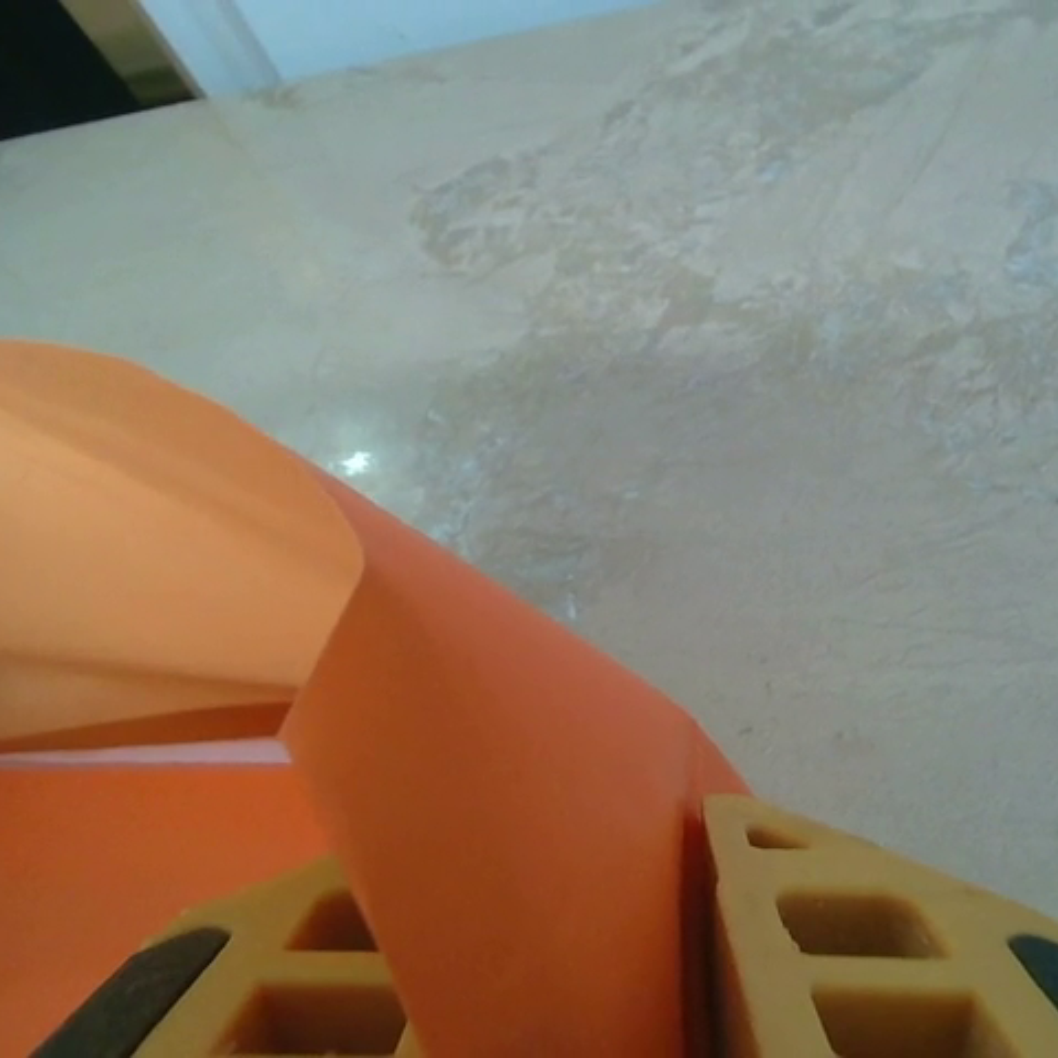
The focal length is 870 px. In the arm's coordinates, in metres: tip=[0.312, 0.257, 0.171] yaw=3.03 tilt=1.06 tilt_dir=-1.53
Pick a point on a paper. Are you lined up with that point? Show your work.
Paper: pixel (530, 865)
Going straight down, the gripper lands at: (622, 836)
Gap right in the image ≈ 0.000 m
Gap up in the image ≈ -0.009 m
Image right, in the arm's axes = (cos(yaw), sin(yaw)) = (cos(3.03), sin(3.03)) = (-0.994, 0.111)
Image up, in the arm's axes = (-sin(yaw), cos(yaw)) = (-0.111, -0.994)
Move = gap right * image right + gap up * image up = 0.000 * (-0.994, 0.111) + (-0.009) * (-0.111, -0.994) = (0.001, 0.009) m
Target = tip + move = (0.312, 0.257) + (0.001, 0.009) = (0.313, 0.266) m
Distance to move = sqrt(0.001^2 + 0.009^2) = 0.009 m
Lined up (within 0.02 m)? 0.009 < 0.02, so yes
